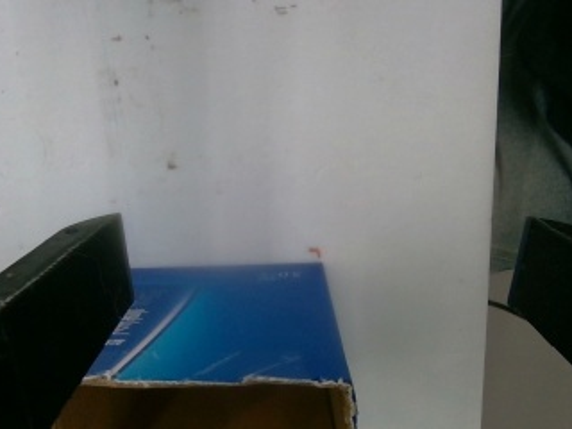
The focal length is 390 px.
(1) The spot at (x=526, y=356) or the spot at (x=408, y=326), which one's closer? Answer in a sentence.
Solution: Between the spot at (x=526, y=356) and the spot at (x=408, y=326), the nearer to the camera turns out to be the spot at (x=408, y=326).
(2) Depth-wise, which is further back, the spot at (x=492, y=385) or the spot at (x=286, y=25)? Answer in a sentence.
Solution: Between the spot at (x=492, y=385) and the spot at (x=286, y=25), the greater distance from the camera belongs to the spot at (x=492, y=385).
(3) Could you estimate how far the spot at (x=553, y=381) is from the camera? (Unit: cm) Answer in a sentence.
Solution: The camera is separated from the spot at (x=553, y=381) by 105.1 centimeters.
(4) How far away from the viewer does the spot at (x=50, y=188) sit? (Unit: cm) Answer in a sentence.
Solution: The spot at (x=50, y=188) has a depth from the camera of 31.4 centimeters.
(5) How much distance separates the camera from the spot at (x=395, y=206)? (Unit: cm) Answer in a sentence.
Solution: The distance from the camera to the spot at (x=395, y=206) comes out to 31.5 centimeters.
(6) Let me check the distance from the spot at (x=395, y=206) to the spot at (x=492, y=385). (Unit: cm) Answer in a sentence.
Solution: The distance of the spot at (x=395, y=206) from the spot at (x=492, y=385) is about 99.0 centimeters.
